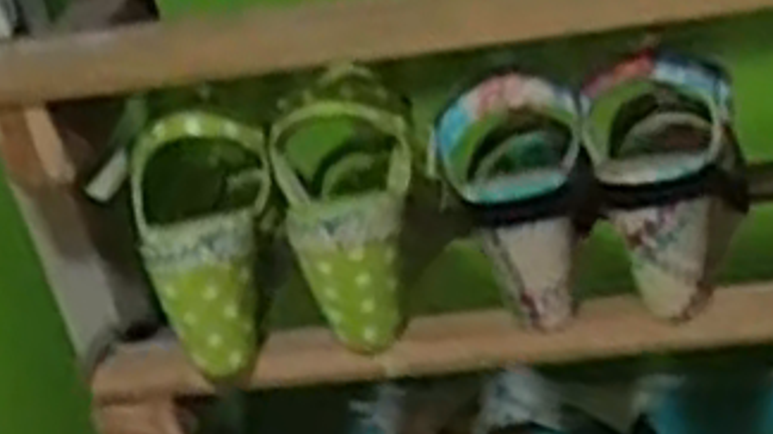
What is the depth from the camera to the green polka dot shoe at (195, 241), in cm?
80.8
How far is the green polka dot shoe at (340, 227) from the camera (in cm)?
81.2
